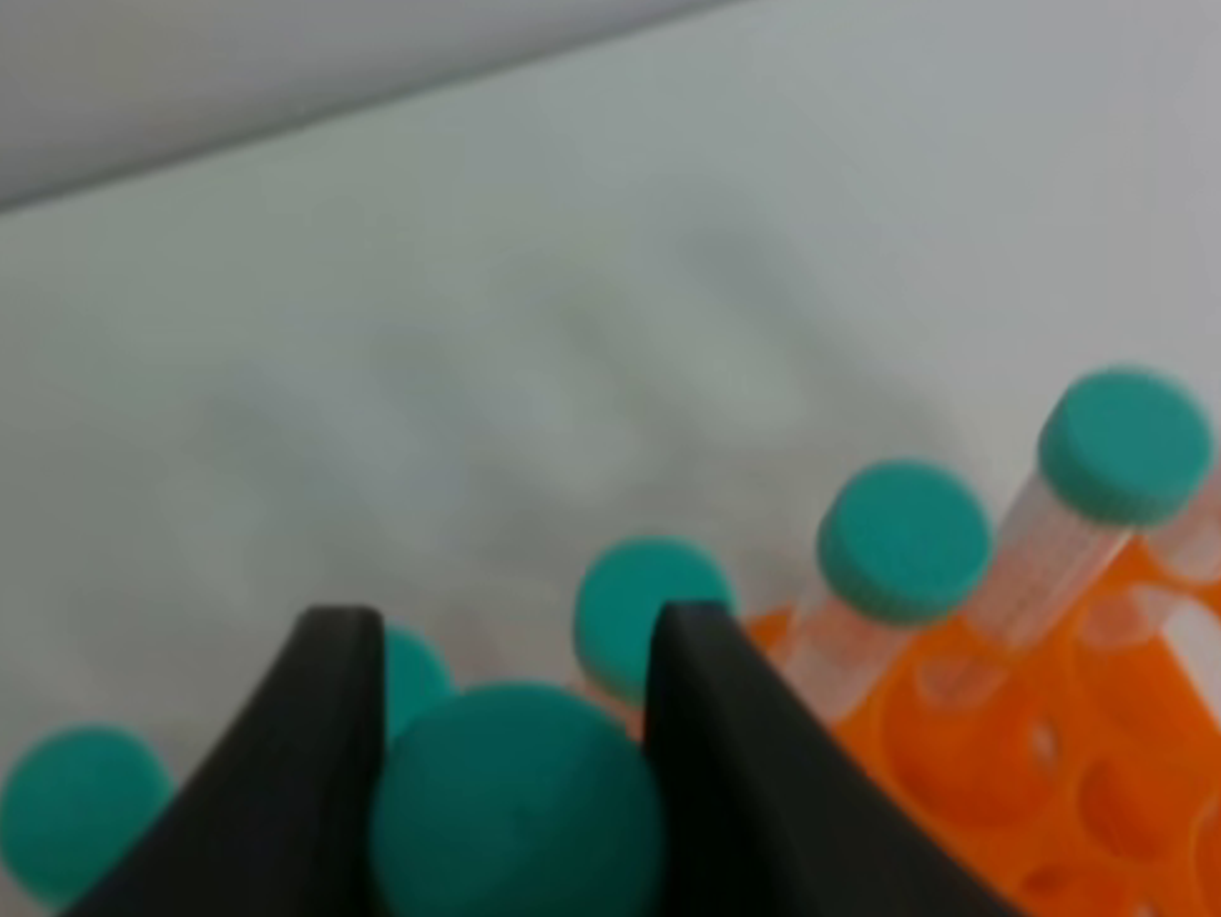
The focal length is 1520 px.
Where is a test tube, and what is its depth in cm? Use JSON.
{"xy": [903, 536], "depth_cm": 19.4}
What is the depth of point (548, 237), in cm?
36.2
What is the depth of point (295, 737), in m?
0.10
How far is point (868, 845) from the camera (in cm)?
8.6
